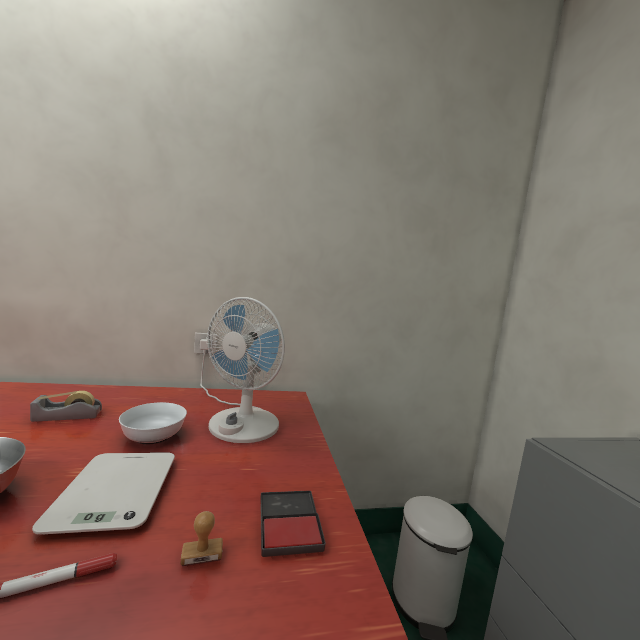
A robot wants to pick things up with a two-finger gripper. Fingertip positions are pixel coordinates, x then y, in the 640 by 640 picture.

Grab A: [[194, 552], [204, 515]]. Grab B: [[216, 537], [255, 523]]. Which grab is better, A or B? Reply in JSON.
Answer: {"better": "A", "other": "finger_hits_object"}

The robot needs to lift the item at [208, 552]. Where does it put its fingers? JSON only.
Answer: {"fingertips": [[182, 536], [223, 527]]}

